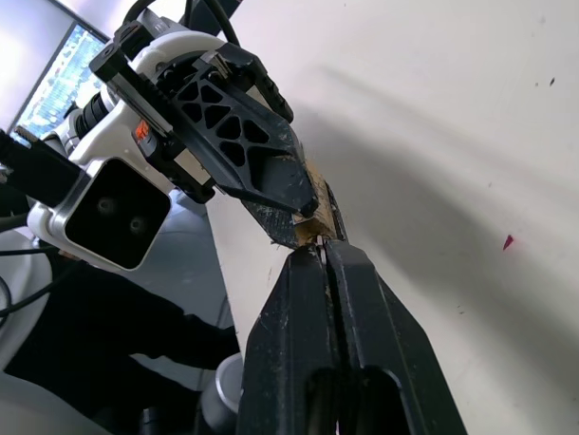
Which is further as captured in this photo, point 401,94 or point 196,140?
point 401,94

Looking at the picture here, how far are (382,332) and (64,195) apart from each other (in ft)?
0.493

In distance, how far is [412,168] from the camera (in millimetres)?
209

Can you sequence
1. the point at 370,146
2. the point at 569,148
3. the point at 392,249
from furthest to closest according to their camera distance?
the point at 370,146 > the point at 392,249 > the point at 569,148

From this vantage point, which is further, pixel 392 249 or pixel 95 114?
pixel 95 114

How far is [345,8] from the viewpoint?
34.1 centimetres

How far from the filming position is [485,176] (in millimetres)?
177

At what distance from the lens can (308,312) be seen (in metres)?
0.065

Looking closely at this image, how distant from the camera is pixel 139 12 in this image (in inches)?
7.44

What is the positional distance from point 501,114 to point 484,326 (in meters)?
0.104

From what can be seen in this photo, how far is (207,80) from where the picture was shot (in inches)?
5.20

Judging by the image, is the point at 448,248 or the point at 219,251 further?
the point at 219,251

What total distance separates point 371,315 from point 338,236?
0.045 m

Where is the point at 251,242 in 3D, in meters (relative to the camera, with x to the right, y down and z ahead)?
(-0.030, 0.020, 0.291)

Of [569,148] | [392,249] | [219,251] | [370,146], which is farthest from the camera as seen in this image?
[219,251]

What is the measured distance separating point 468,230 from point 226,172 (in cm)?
11.8

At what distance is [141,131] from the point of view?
0.155 meters

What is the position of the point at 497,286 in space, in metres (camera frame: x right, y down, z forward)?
(0.084, 0.028, 0.152)

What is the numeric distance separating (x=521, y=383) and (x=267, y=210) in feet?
0.357

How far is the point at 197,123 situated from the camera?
12.4cm

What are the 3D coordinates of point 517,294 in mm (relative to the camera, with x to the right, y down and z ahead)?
(89, 30, 146)

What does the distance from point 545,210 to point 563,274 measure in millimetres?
28

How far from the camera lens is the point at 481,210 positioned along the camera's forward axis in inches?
6.72
